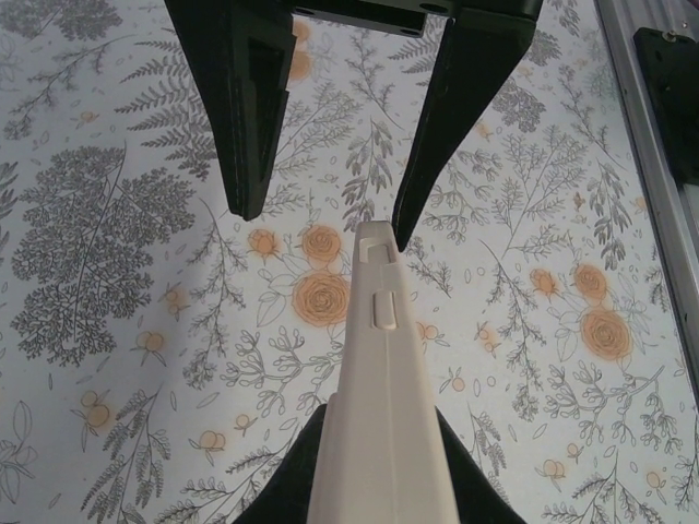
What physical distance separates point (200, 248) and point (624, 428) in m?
0.303

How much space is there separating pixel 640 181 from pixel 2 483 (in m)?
0.494

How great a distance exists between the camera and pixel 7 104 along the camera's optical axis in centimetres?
34.1

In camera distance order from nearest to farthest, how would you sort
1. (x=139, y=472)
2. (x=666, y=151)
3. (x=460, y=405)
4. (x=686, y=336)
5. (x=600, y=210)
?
1. (x=139, y=472)
2. (x=460, y=405)
3. (x=686, y=336)
4. (x=600, y=210)
5. (x=666, y=151)

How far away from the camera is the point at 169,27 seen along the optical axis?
15.70 inches

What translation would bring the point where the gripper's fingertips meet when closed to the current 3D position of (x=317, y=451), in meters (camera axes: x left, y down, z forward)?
(0.010, -0.006, -0.024)

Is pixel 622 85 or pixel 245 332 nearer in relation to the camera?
pixel 245 332

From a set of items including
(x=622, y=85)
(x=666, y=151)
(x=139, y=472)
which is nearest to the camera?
(x=139, y=472)

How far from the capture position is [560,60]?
46.2 centimetres

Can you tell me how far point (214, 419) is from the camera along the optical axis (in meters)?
0.269

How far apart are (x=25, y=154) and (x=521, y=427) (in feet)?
1.226

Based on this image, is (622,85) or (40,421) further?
(622,85)

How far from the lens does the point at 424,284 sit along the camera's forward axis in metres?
0.326

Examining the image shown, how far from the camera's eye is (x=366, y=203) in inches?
13.77

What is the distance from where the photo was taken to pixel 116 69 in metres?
0.370

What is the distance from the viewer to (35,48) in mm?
368

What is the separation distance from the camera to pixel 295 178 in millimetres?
350

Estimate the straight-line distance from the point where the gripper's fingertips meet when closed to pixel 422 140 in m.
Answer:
0.082

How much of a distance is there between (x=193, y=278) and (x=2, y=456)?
132mm

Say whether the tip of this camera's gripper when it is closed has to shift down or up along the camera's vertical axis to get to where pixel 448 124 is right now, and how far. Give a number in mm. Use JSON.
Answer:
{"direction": "up", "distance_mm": 73}

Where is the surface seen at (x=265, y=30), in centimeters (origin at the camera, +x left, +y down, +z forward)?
(2.7, -7.4, 15.2)

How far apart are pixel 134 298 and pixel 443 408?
201 millimetres

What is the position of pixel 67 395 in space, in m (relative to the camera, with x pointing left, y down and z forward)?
(0.154, 0.073, 0.263)

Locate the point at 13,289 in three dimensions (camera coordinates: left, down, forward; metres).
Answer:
(0.198, 0.016, 0.285)

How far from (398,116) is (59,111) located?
0.834 feet

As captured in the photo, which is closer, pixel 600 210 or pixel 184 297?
pixel 184 297

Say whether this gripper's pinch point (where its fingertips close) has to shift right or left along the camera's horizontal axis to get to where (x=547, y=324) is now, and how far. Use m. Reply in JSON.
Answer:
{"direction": "right", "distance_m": 0.134}
